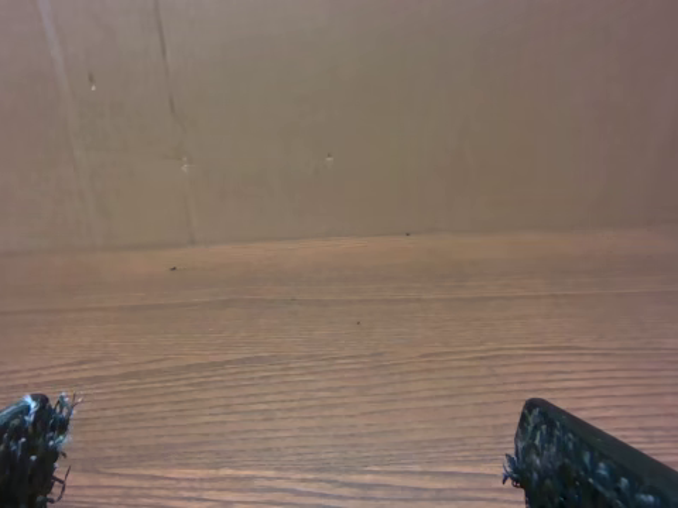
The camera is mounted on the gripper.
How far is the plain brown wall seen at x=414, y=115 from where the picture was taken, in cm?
57.9
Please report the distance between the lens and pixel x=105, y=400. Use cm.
35.9
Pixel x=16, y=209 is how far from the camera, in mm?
607
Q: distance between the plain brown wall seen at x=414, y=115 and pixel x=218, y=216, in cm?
29.1
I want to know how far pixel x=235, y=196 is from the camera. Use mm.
613
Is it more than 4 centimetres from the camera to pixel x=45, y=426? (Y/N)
Y.
